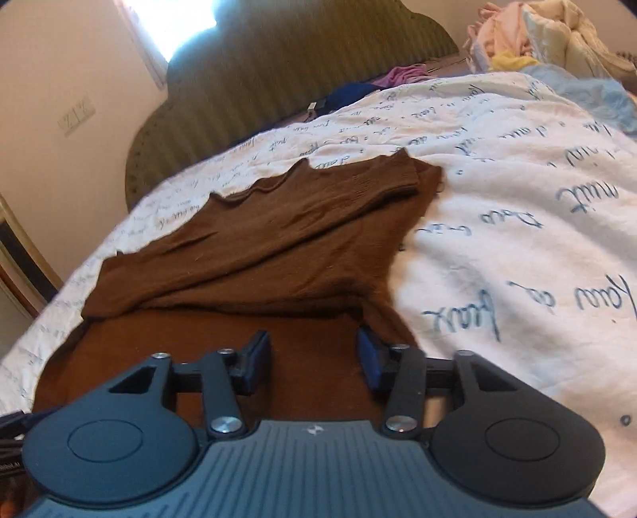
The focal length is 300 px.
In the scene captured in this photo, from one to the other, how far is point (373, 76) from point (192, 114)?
36.05 inches

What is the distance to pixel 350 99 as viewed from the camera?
86.6 cm

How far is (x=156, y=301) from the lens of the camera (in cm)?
25.7

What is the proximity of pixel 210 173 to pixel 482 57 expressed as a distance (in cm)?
67.5

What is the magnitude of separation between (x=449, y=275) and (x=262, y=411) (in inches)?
4.54

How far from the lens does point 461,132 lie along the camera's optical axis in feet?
0.884

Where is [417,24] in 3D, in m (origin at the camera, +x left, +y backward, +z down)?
(-0.615, -1.272, -1.461)

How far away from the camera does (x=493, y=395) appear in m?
0.060

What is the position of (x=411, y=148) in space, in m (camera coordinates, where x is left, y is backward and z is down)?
(-0.103, -0.290, -0.127)

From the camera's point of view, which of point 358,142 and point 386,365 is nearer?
point 386,365

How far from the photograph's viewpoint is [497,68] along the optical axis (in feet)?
1.249

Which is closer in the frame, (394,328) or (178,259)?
(394,328)

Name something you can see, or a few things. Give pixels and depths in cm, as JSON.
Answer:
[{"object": "garment", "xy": [254, 246], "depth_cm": 25.2}]

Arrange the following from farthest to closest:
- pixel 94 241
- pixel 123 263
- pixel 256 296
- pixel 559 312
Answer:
pixel 94 241, pixel 123 263, pixel 256 296, pixel 559 312

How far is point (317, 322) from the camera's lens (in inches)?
6.42

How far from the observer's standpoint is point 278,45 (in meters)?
1.031

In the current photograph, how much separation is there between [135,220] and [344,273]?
625 millimetres

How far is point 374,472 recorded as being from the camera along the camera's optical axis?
43 millimetres
